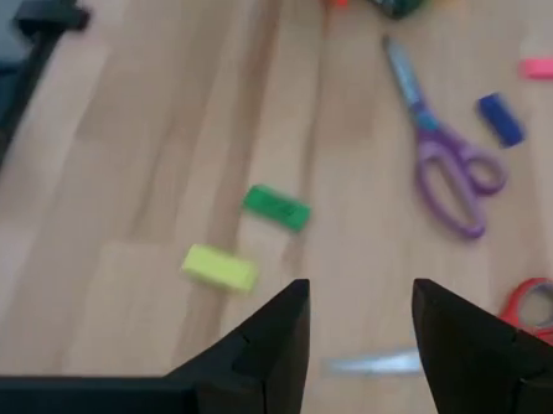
The gripper needs to line up with the red scissors at pixel [549, 319]; what side-to-side move does that take, in centimeters?
15.3 cm right to line up with the red scissors at pixel [549, 319].
if the hand moves 30 cm straight ahead, does it still fall short of the red scissors at pixel [549, 319]
Write 1 for yes and 0 for no.
0
Homework: given the wrist camera view, must the robot's hand move up or down to point directly at the red scissors at pixel [549, 319]?
The gripper should go down.
